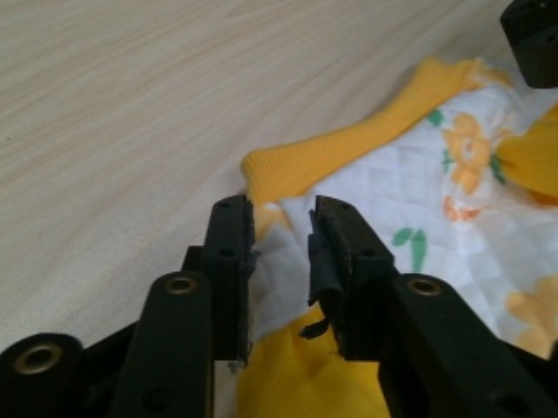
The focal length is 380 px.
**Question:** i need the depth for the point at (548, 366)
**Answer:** I'd say 59 mm.

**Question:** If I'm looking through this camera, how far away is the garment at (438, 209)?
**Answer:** 120 mm.

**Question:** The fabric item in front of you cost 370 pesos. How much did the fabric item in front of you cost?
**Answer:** It cost 370 pesos.

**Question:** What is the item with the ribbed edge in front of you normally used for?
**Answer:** Being worn as clothing

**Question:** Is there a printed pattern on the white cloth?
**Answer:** Yes, there is.

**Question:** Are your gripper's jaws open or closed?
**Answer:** Partly open

